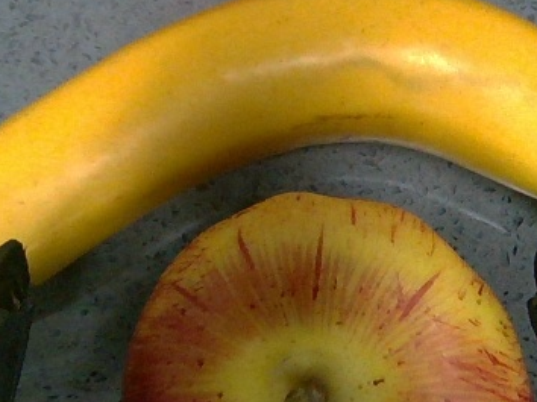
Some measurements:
Input: If the camera swivels sideways, in which direction, right or left, is the banana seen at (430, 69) lost before it is ever centred?
Output: left
Input: If you covered the right half of this photo with your hand, would most of the banana still be visible?
Output: no
